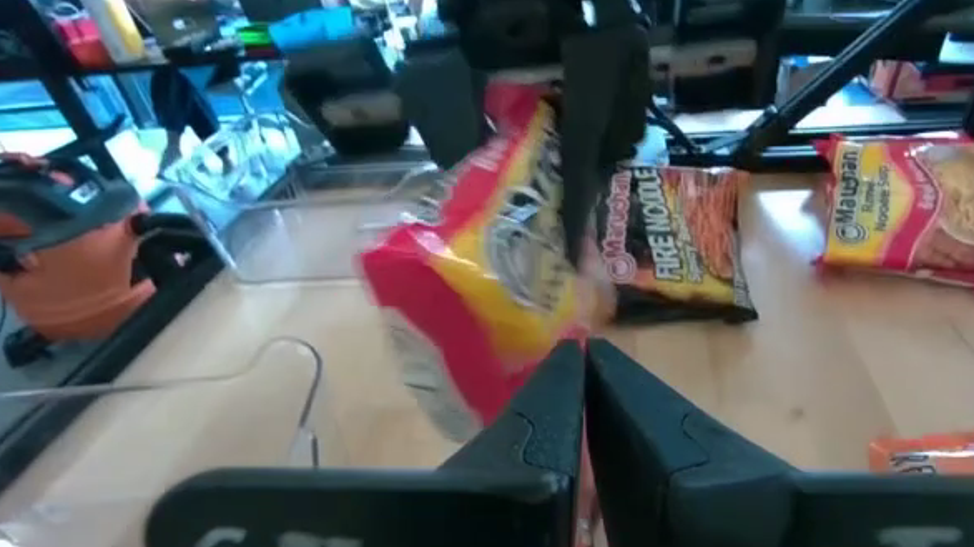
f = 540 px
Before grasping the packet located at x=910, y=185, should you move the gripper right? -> yep
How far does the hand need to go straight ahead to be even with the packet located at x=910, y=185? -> 12.1 inches
